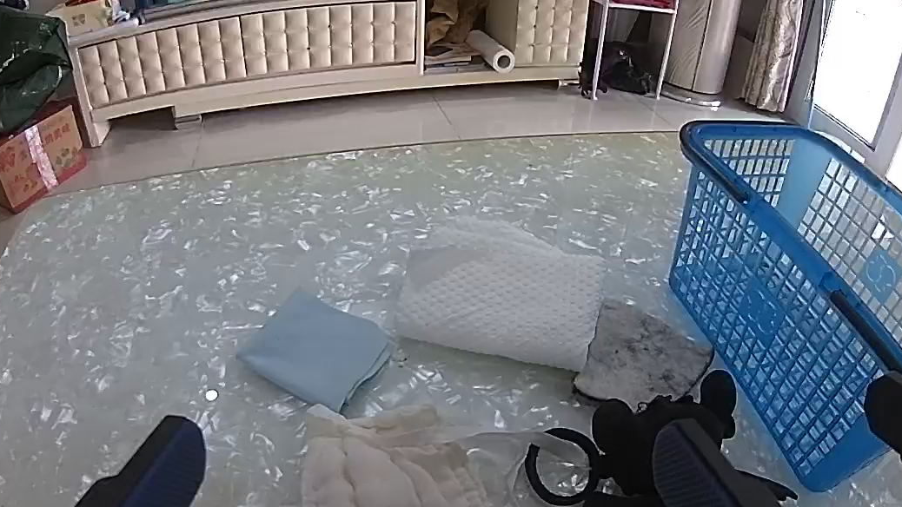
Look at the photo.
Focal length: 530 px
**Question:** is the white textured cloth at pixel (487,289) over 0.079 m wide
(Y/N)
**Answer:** Y

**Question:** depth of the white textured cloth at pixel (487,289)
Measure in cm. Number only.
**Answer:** 34.8

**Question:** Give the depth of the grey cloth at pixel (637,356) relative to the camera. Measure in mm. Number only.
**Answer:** 335

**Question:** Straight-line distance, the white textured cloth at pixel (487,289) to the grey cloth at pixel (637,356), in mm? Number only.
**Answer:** 112

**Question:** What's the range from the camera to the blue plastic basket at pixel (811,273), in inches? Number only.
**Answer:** 8.7

